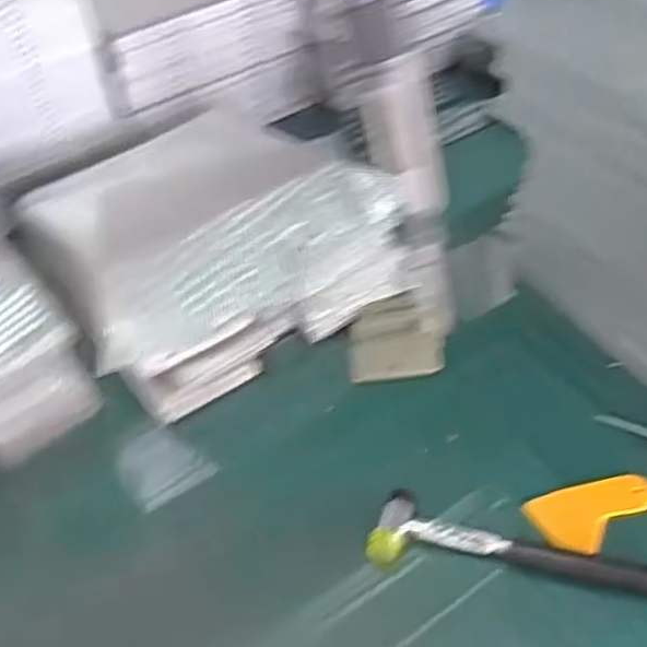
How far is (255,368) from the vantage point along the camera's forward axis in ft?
2.759

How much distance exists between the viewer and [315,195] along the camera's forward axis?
2.792 ft

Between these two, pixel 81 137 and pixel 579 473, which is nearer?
pixel 579 473

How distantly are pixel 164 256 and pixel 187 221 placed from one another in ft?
0.164

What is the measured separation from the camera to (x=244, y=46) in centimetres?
108.1

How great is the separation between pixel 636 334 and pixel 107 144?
0.718m

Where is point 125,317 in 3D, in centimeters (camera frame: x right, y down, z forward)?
(-19.5, -0.4, 84.9)

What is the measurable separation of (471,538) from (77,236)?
52.8 centimetres

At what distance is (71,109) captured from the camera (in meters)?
1.069

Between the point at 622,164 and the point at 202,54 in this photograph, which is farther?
the point at 202,54

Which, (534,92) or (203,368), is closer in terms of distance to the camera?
(534,92)

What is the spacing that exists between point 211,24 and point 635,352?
0.666m

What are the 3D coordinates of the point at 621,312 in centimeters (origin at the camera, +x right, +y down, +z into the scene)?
(28.5, -1.1, 75.0)

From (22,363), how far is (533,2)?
0.506m

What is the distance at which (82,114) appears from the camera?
107.8 centimetres

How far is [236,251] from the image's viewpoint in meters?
0.836

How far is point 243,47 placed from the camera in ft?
3.553

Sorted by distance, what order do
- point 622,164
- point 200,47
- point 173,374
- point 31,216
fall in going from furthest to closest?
point 200,47 → point 31,216 → point 173,374 → point 622,164

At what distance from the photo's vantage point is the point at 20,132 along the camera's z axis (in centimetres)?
104.6

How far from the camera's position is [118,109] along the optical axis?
109.8 cm

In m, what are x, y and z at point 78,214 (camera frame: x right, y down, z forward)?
(-0.255, -0.113, 0.911)

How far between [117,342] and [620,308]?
493mm

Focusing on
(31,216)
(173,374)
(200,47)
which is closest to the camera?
(173,374)
